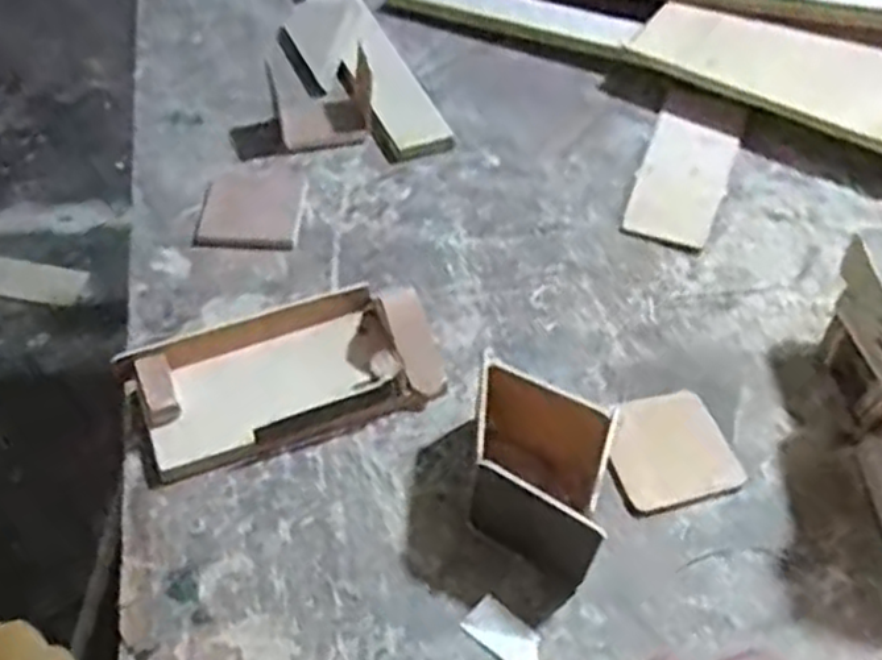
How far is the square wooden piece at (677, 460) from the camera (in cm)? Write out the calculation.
Opposite edges: (608, 468), (724, 435)
Physical span: about 6.8 cm
Span in the image = sqrt((724 - 608)^2 + (468 - 435)^2) = 121 px
Focal length: about 950 px
Depth = focal length * physical span / span in the image = 950 * 6.8 / 121 = 53.4 cm
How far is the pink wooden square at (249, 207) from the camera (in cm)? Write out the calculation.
Opposite edges: (201, 207), (302, 207)
Physical span: about 7.0 cm
Span in the image = 302 - 201 = 101 px
Depth = focal length * physical span / span in the image = 950 * 7.0 / 101 = 65.8 cm
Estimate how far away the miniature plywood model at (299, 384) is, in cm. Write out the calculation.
Opposite edges: (141, 420), (433, 334)
Physical span: about 17.5 cm
Span in the image = sqrt((433 - 141)^2 + (420 - 334)^2) = 304 px
Depth = focal length * physical span / span in the image = 950 * 17.5 / 304 = 54.7 cm
